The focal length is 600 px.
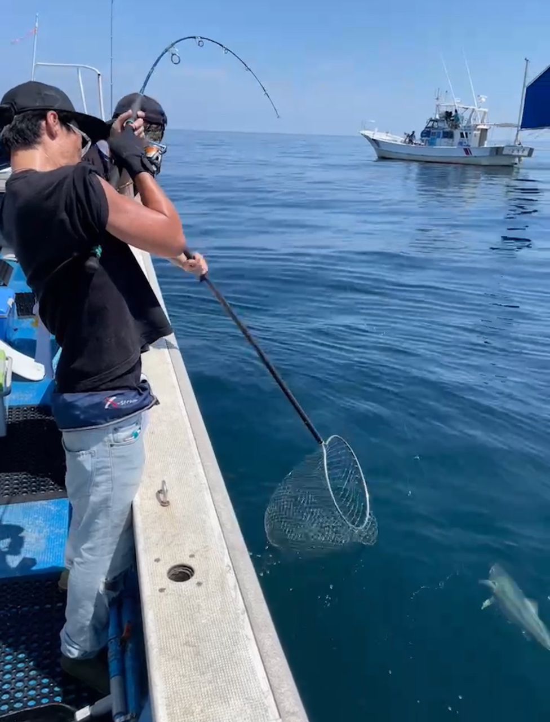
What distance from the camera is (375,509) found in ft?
17.2

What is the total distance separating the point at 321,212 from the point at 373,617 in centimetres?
1908

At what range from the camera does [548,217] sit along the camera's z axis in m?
24.4

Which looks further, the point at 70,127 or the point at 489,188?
the point at 489,188

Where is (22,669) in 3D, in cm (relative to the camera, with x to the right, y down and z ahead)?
(-112, 137, 267)

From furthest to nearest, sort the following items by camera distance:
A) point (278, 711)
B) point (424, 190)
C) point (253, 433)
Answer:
point (424, 190) > point (253, 433) > point (278, 711)

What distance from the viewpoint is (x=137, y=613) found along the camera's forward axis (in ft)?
8.57

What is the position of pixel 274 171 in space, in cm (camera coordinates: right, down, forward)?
(-5, -1180, 3744)

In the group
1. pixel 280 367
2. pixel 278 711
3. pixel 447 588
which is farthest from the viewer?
pixel 280 367

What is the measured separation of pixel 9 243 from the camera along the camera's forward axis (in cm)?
229

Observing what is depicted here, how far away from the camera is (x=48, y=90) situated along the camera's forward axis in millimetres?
2178

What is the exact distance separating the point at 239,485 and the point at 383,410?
7.37ft

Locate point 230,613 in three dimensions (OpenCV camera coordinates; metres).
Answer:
(-0.16, 0.93, 2.22)

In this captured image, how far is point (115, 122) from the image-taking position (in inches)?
103

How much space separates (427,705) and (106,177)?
3502 mm

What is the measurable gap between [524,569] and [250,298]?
24.0 feet

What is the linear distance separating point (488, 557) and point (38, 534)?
338 centimetres

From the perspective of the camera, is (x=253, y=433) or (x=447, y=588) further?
(x=253, y=433)

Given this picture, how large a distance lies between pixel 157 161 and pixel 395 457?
13.3 ft

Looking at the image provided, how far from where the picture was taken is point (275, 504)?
4.73 meters

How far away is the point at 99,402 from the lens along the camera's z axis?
7.28 ft

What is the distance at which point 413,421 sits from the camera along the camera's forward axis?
669cm
